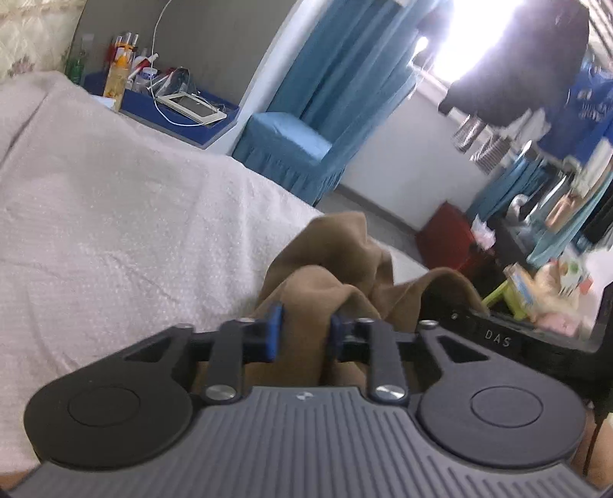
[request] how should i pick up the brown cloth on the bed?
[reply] pinch a raised fold and lift gently
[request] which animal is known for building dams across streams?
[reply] beavers are known for building dams across streams.
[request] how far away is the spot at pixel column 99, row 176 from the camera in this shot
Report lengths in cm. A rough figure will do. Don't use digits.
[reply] Twenty-four centimetres
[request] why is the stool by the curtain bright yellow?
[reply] it's not yellow, it's blue
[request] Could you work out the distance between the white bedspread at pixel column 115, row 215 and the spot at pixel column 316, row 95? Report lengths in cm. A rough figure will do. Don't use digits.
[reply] One hundred seventy-three centimetres
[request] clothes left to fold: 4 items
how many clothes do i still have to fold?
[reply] you still have 4 items left to fold.
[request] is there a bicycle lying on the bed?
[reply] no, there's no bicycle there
